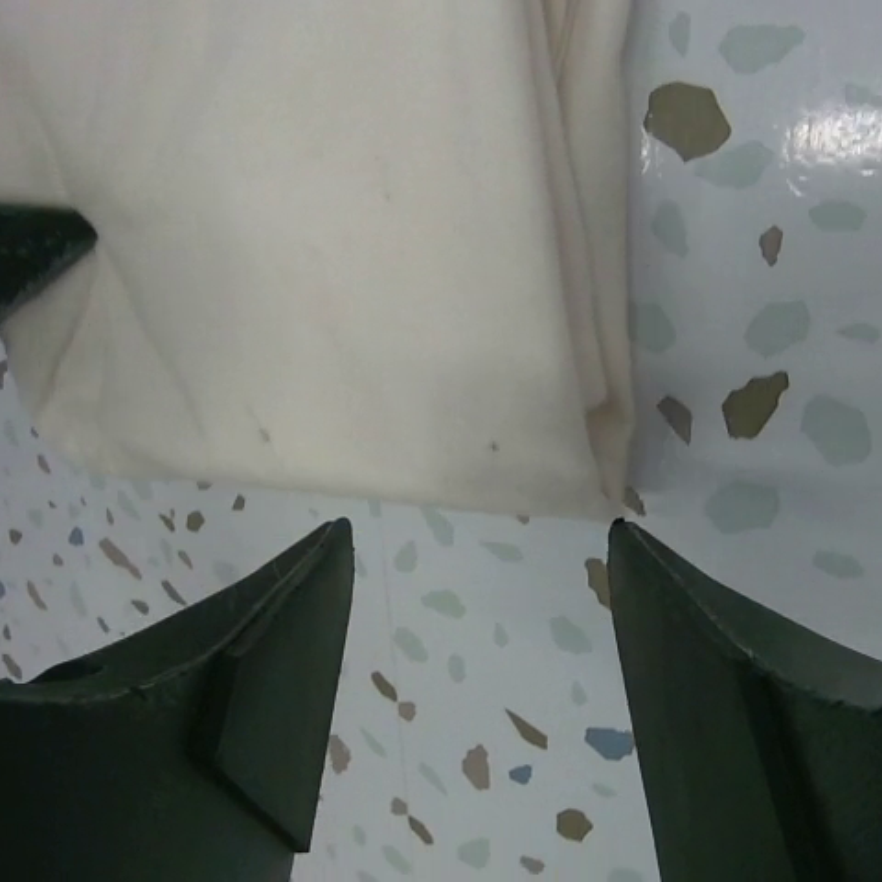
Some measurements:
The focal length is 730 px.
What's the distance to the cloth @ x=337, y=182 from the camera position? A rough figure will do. ~0.20m
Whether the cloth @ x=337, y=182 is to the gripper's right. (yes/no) no
